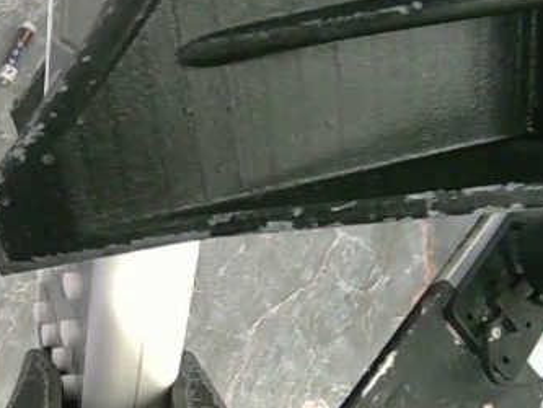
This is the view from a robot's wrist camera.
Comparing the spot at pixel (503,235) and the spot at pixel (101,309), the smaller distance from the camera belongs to the spot at pixel (101,309).
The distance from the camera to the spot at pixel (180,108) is 8.7 centimetres.
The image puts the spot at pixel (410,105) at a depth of 9.4 centimetres.
